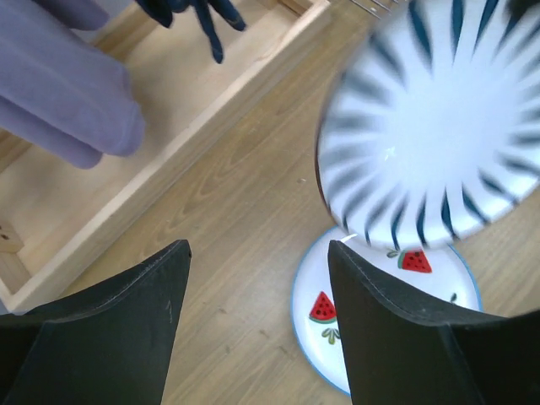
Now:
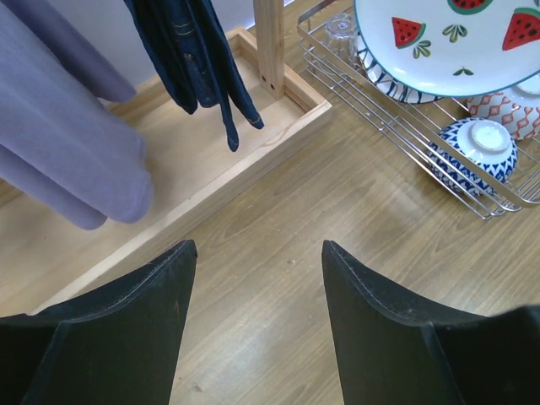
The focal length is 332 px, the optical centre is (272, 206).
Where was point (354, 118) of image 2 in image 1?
[358, 16]
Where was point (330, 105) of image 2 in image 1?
[328, 4]
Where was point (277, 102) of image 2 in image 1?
[270, 12]
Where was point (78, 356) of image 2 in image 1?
on the gripper
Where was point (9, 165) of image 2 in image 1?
out of view
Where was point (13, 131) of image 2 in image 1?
out of view
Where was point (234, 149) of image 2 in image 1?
[221, 61]
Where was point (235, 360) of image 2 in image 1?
[255, 282]
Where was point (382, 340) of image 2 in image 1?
on the gripper
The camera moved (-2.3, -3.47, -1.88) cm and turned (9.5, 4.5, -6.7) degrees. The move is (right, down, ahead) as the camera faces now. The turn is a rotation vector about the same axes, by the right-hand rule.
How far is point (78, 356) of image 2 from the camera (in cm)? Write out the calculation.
Same point in image 1: it moves with the camera, so can't triangulate
Estimated depth ≈ 6.0 cm
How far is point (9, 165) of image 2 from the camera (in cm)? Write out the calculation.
Same point in image 1: out of view, so can't triangulate
Estimated depth ≈ 25.6 cm
